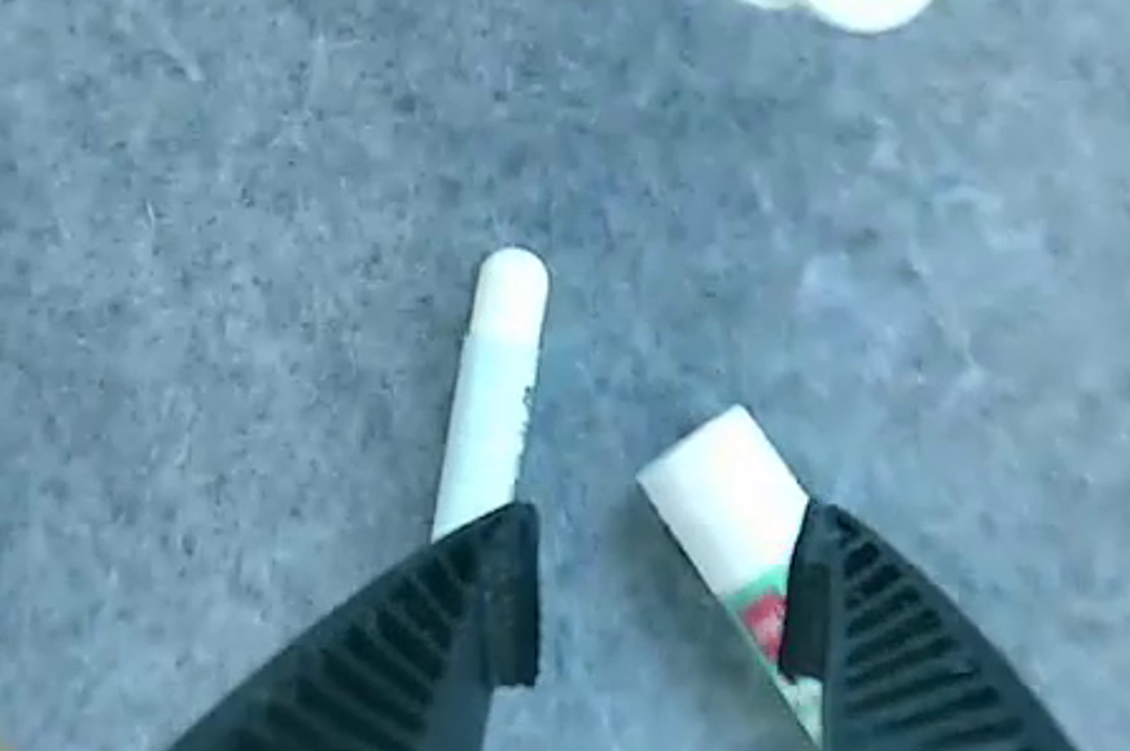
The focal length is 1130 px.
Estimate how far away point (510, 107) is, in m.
0.194
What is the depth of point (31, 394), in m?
0.193
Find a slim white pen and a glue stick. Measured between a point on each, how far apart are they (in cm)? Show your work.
Slim white pen: at (498, 374), depth ≈ 17.8 cm
Glue stick: at (722, 487), depth ≈ 16.6 cm
Gap across the image ≈ 3.8 cm
Depth gap = 17.8 - 16.6 = 1.2 cm
Distance = sqrt(gap across the image^2 + depth gap^2) = sqrt(3.8^2 + 1.2^2) = 4.0 cm
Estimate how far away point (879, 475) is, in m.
0.181
